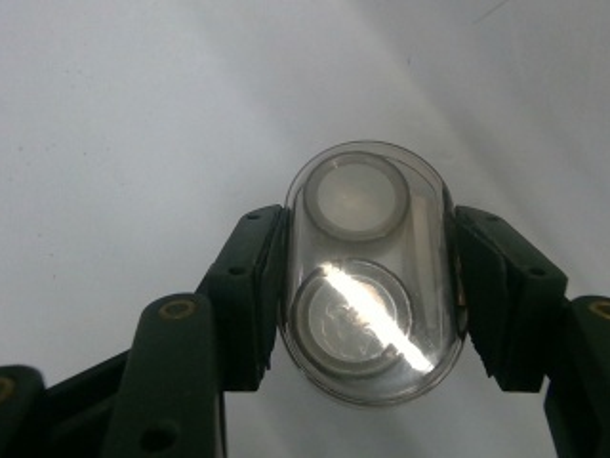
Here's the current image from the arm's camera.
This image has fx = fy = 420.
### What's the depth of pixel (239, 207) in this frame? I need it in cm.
14.3 cm

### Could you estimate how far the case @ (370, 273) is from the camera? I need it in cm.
7.9 cm

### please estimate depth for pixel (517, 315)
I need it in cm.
6.9 cm

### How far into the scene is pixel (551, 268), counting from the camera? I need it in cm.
7.0 cm

